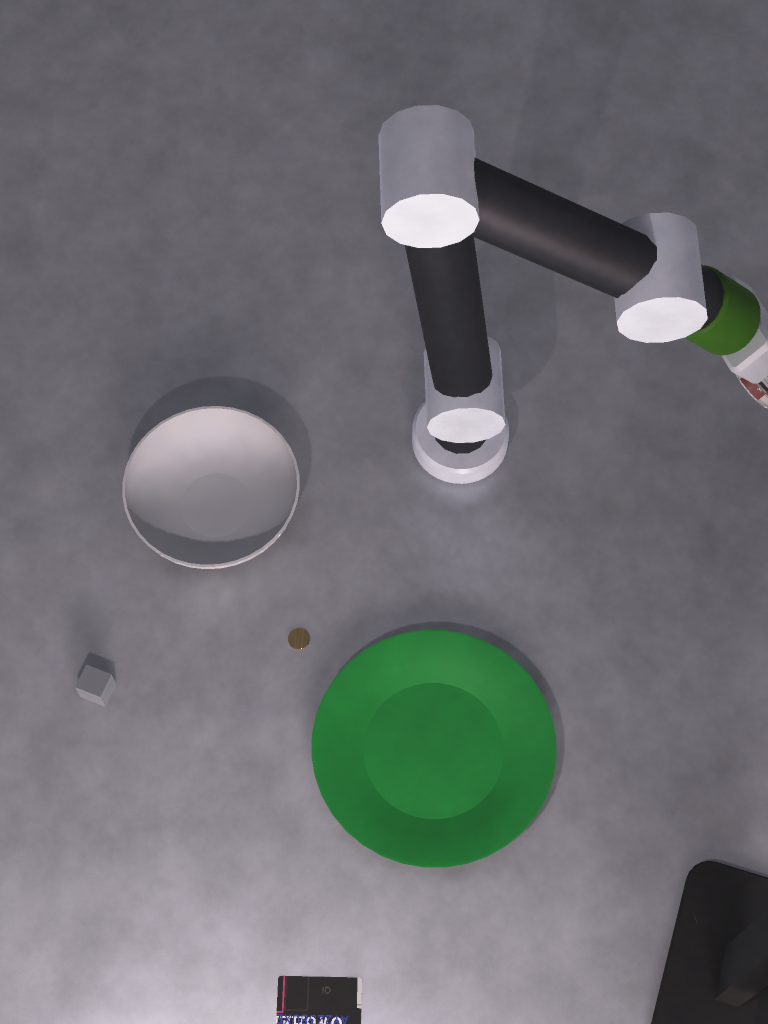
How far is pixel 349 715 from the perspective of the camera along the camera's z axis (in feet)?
6.009

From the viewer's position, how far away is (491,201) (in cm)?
148.3

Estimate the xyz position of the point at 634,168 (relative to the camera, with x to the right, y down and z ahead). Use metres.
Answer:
(0.316, -0.433, 2.130)

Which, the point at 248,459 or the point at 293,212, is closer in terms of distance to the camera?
the point at 248,459

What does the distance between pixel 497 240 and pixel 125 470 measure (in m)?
0.583

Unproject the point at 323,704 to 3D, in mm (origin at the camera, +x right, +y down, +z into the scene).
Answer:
(-65, 208, 1826)

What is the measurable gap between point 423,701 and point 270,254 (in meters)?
0.603

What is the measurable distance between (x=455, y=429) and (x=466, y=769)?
368 mm

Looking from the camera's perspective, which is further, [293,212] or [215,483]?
[293,212]

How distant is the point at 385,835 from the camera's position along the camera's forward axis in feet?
5.822

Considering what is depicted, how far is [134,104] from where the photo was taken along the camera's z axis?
217.3cm

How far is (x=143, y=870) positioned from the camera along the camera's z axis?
5.826 ft

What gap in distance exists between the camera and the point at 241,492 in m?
1.947

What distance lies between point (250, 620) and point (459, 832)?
0.333 m

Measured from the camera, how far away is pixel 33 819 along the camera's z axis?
1.798 meters

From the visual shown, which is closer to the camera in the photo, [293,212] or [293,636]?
[293,636]

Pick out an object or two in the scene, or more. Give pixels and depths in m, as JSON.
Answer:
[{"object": "coin", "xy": [299, 638], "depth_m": 1.877}, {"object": "plate", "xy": [433, 748], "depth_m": 1.824}]

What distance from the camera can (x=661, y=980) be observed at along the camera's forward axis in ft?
5.661
